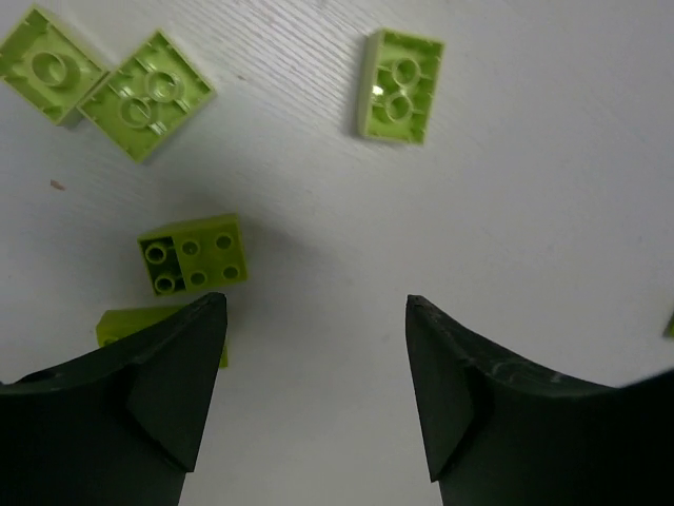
Input: How broad is the lime green lego at pixel (401, 69)?
Output: About 3.4 centimeters.
Input: What's the distance to the lime green brick at pixel (118, 324) from the camera position?
Output: Maybe 20.9 centimeters.
